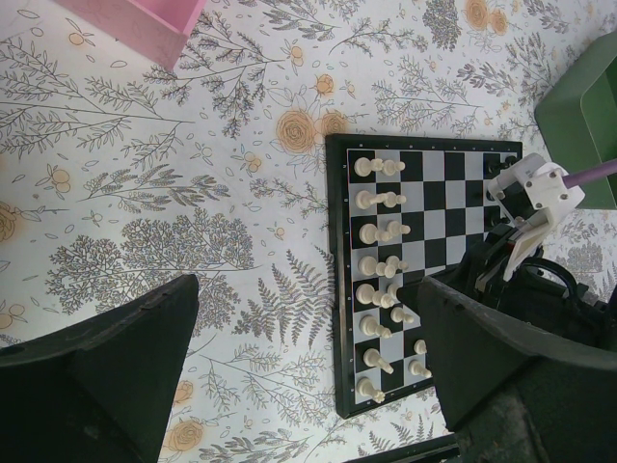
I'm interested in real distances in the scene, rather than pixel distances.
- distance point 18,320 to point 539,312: 36 cm
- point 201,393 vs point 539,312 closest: point 539,312
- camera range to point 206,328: 32 cm
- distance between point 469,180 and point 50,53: 41 cm
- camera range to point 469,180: 43 cm
